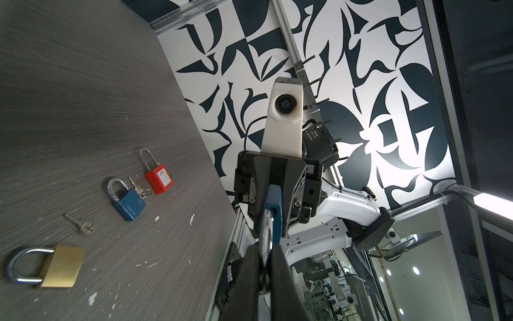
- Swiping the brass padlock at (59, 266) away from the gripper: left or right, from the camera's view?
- Left
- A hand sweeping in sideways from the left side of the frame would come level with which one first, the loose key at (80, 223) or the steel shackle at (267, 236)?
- The loose key
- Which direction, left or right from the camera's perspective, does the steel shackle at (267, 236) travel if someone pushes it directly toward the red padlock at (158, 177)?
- Left
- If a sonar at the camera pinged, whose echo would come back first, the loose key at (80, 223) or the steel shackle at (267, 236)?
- The steel shackle
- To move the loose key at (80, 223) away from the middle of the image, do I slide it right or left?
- Left
